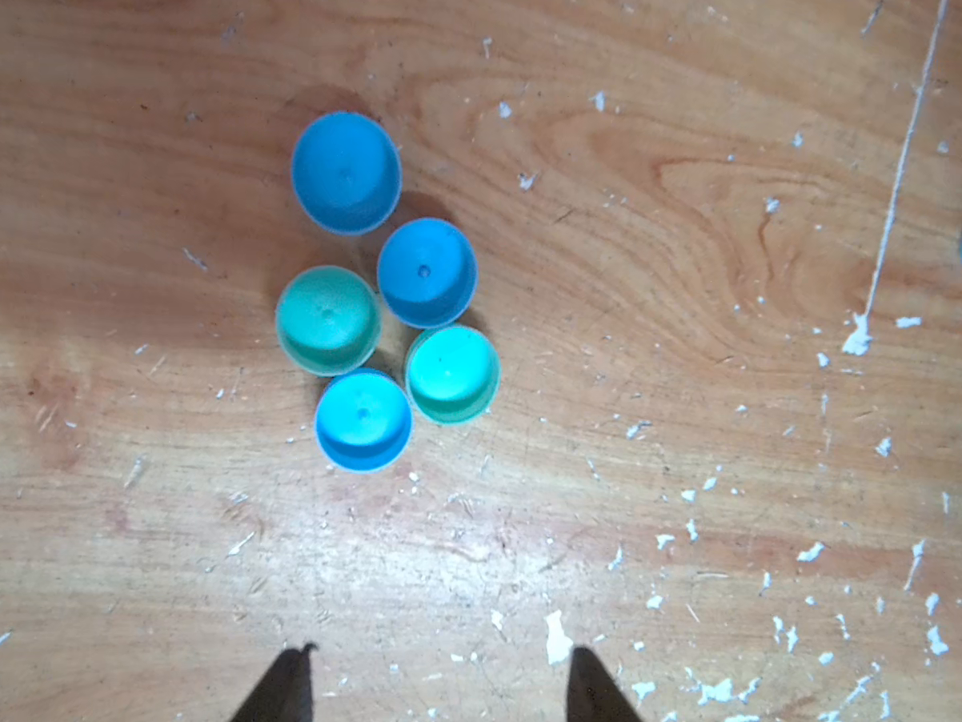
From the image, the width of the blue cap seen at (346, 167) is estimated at 2.7 centimeters.
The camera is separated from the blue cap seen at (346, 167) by 13.2 centimeters.
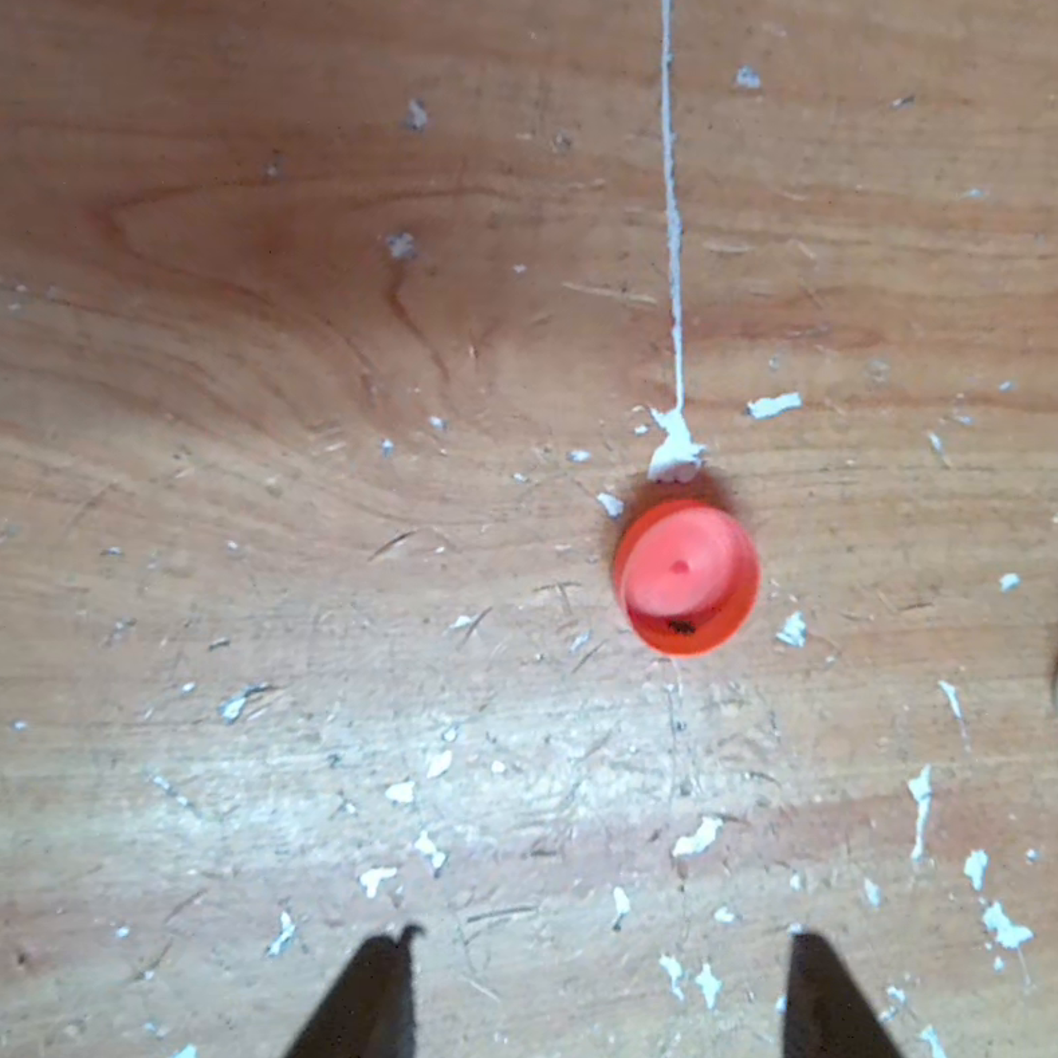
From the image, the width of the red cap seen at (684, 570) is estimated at 2.6 centimeters.
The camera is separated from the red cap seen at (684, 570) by 16.7 centimeters.
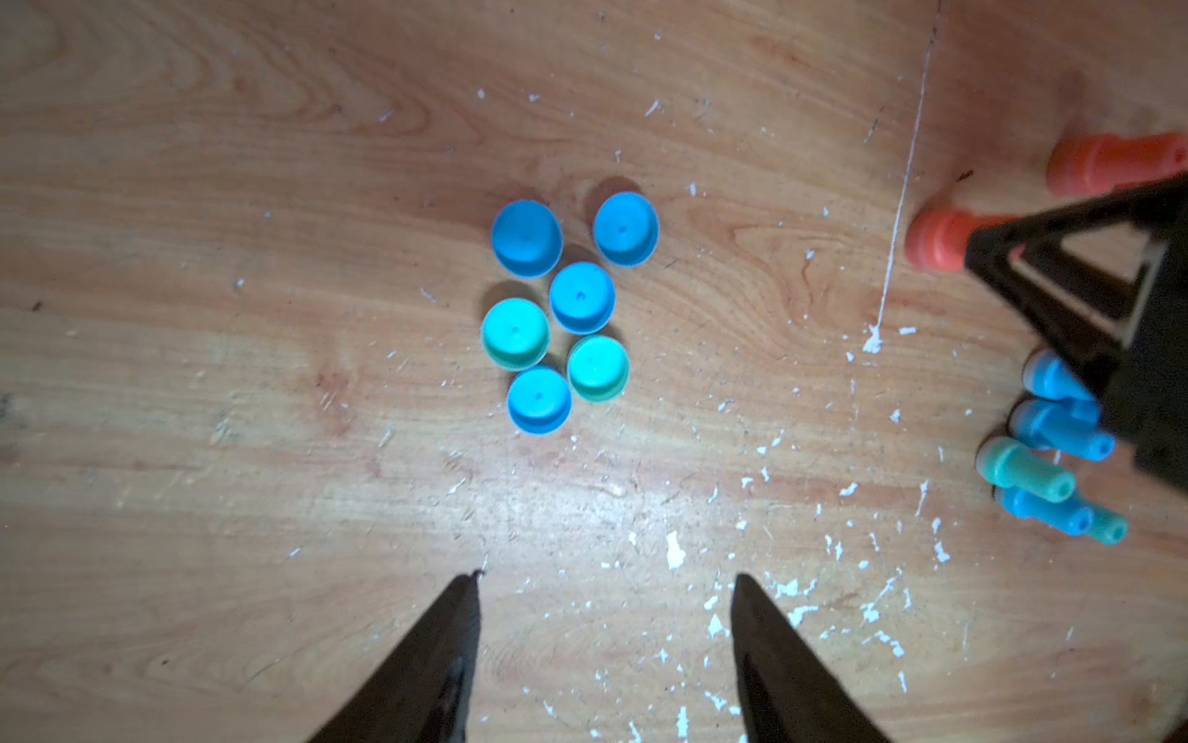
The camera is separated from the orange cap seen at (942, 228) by 18.9 centimeters.
